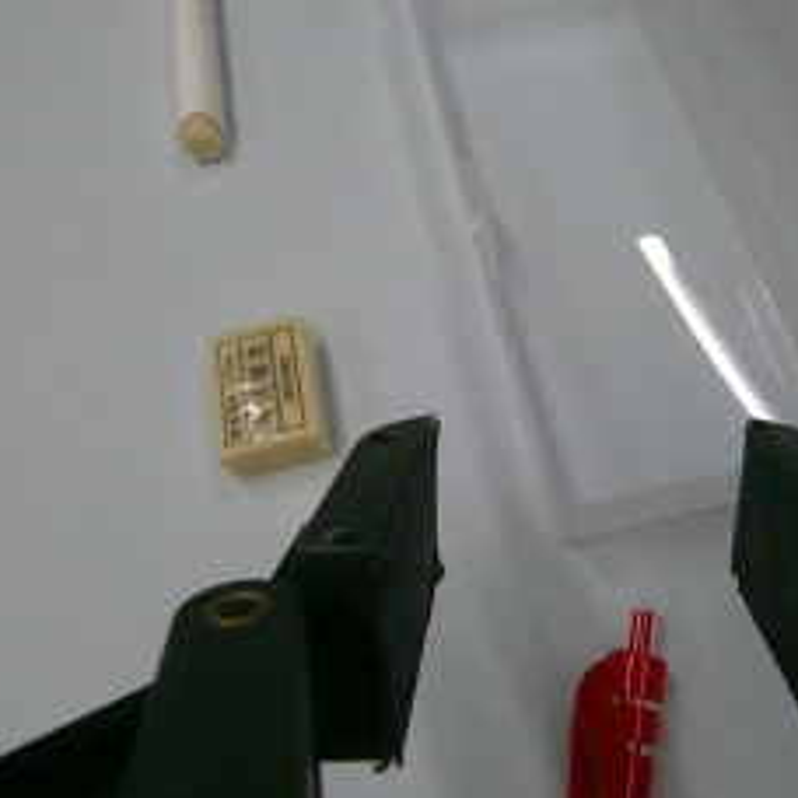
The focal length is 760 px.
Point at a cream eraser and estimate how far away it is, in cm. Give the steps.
Pixel: (264, 372)
Endpoints: (252, 328), (279, 466)
Size in pixels = √((279 - 252)² + (466 - 328)²) = 141 px
Physical size ≈ 3.3 cm
Depth = focal length × physical size / size in pixels = 760 × 3.3 / 141 = 17.8 cm
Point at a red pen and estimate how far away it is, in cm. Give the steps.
Pixel: (621, 691)
Endpoints: (576, 719), (656, 729)
Size in pixels = √((656 - 576)² + (729 - 719)²) = 81 px
Physical size ≈ 1.5 cm
Depth = focal length × physical size / size in pixels = 760 × 1.5 / 81 = 14.1 cm
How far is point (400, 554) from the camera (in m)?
0.08
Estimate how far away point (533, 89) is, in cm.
22.5
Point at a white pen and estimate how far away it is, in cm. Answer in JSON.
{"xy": [208, 117], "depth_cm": 21.2}
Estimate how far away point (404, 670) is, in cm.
8.0
